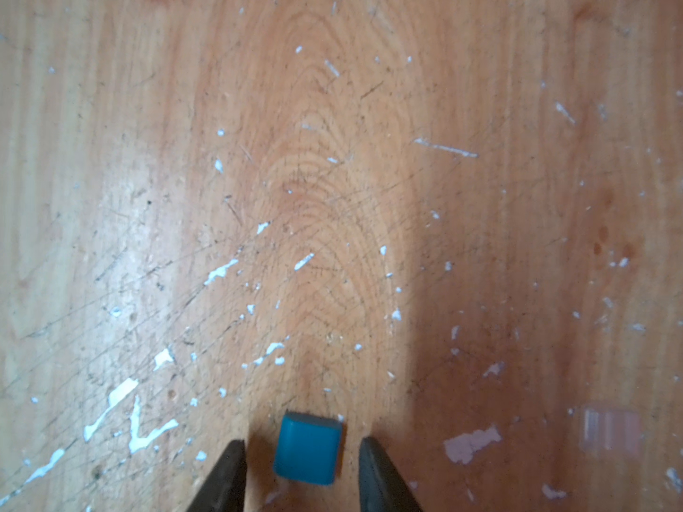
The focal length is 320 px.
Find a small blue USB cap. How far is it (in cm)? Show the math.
Location: (306, 449)
Endpoints: (278, 443), (340, 454)
Size in the image = √((340 − 278)² + (454 − 443)²) = 63 px
True size ≈ 2.0 cm
Distance = focal length × true size / size in the image = 320 × 2.0 / 63 = 10.2 cm
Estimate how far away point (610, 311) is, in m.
0.110
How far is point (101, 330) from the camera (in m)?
0.101
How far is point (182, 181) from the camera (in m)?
0.102
